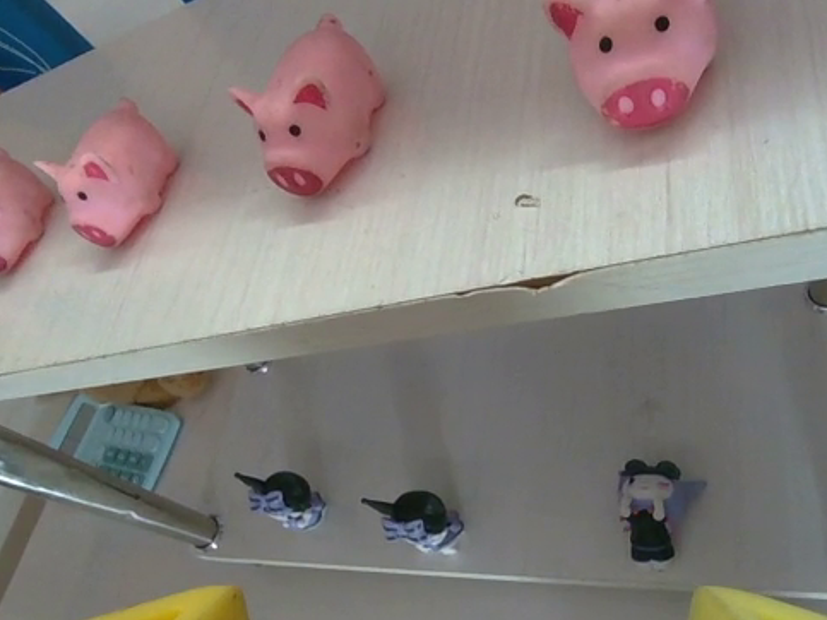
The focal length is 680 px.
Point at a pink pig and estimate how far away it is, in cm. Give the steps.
Location: (639, 28)
Opposite edges: (571, 48), (714, 48)
Size in pixels = 714 - 571 = 143 px
Actual size ≈ 3.0 cm
Depth = focal length * actual size / size in pixels = 680 * 3.0 / 143 = 14.3 cm
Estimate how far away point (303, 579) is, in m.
0.563
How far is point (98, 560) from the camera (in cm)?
68.5
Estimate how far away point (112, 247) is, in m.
0.237
